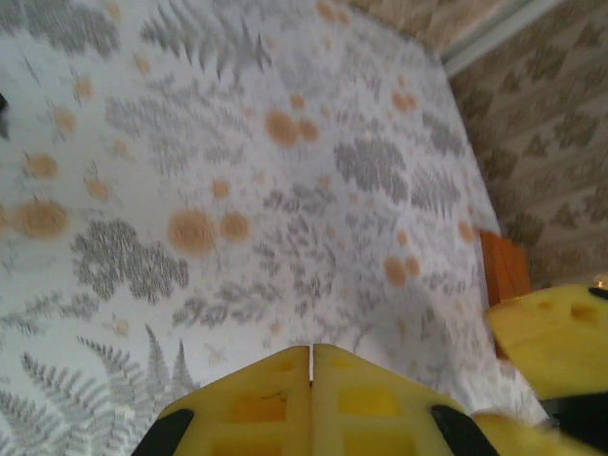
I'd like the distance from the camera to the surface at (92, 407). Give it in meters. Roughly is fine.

0.24 meters

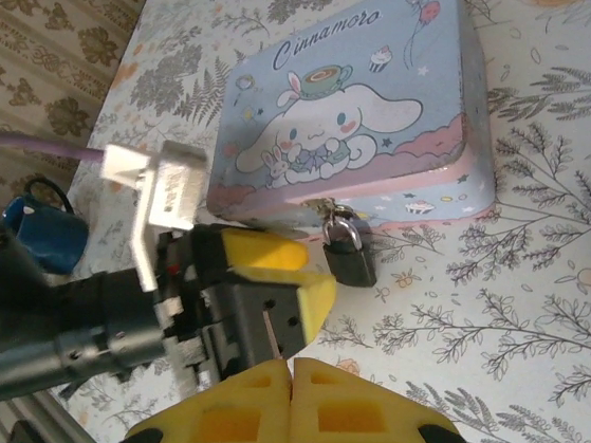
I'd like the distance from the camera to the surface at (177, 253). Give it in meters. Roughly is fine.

0.24 meters

